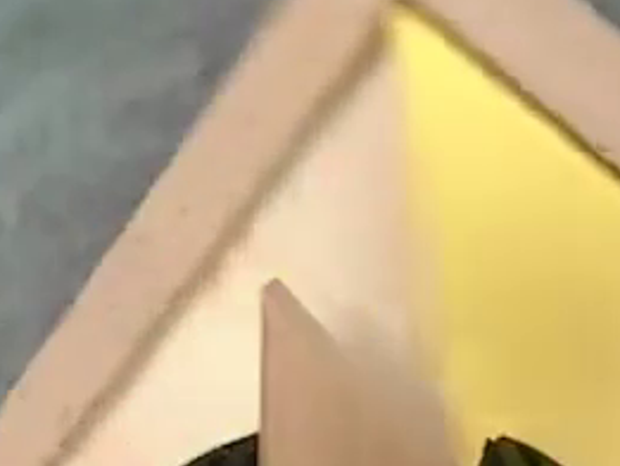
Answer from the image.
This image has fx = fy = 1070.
I'd like the distance from the camera to the spot at pixel x=395, y=303.
Answer: ~14.0 cm
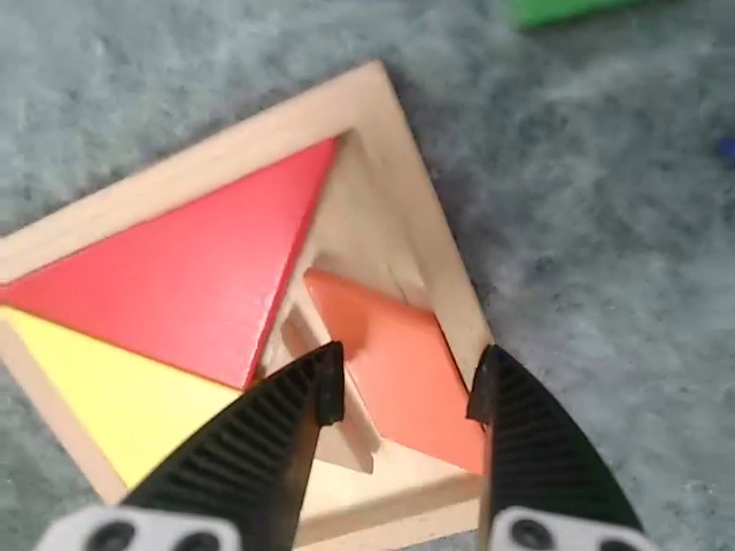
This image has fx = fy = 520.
I'd like the distance from the camera to the spot at pixel x=315, y=340.
Answer: ~13.5 cm
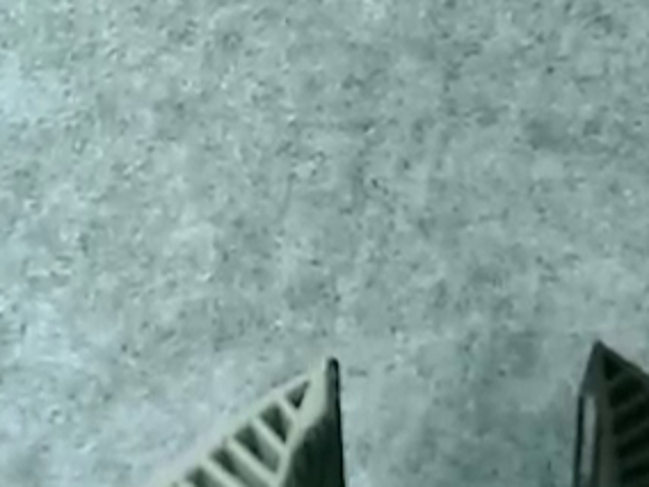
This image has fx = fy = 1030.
I'd like the distance from the camera to the spot at pixel x=641, y=337.
Answer: ~12.8 cm
